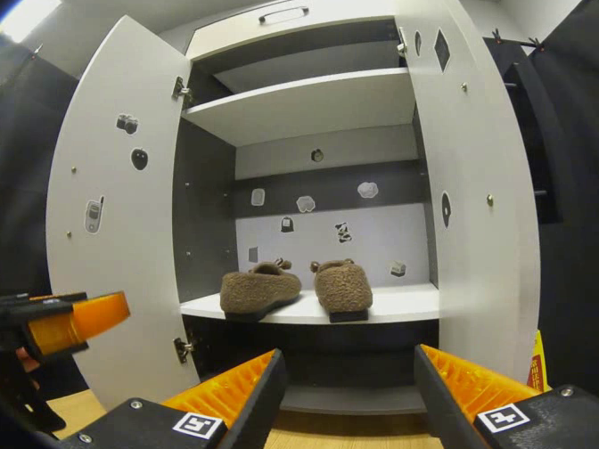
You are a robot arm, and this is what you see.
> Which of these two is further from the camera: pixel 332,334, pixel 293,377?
Pixel 332,334.
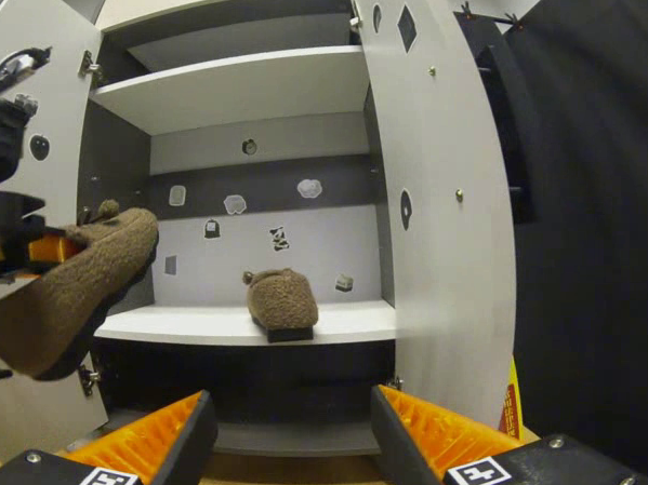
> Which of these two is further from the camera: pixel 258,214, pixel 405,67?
Pixel 258,214.
